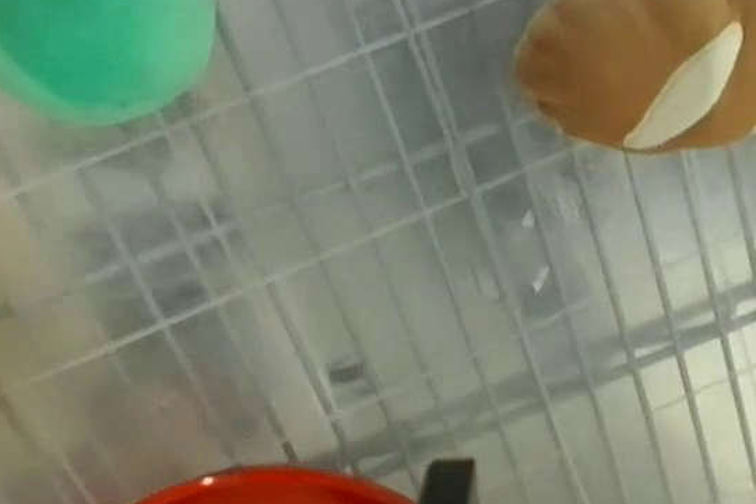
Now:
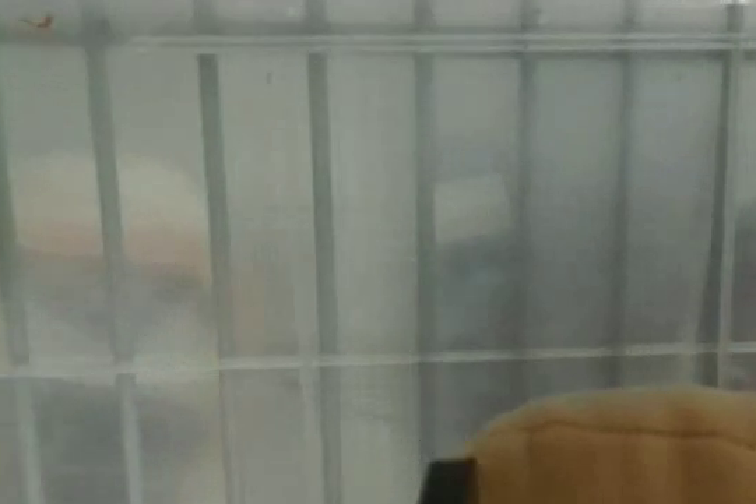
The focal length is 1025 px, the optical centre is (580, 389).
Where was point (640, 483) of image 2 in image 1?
[628, 6]
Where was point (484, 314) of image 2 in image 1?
out of view
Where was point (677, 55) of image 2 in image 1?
out of view
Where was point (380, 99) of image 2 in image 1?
out of view
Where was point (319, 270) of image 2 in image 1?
out of view
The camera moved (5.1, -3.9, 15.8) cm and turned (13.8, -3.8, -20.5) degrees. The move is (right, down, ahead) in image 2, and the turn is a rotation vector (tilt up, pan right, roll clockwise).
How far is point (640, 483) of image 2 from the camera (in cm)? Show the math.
Match in image 1: (628, 6)
Lens distortion: small
Without the rotation = (628, 6) rotated by (-13.8, 3.8, 20.5) degrees = (774, 312)
Shift in y = 312 - 483 = -171 px
Pixels from centre = 312 - 389 = -77 px
Depth = (focal length * move down - pixels from centre * move ahead) / shift = (1025 * (-3.9) - (-77) * 15.8) / (-171) = (-3997.5 - (-1216.6)) / (-171) = -2780.9 / (-171) = 16.3 cm
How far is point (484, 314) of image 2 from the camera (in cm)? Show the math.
Match in image 1: out of view, so can't triangulate
Estimated depth ≈ 21.0 cm
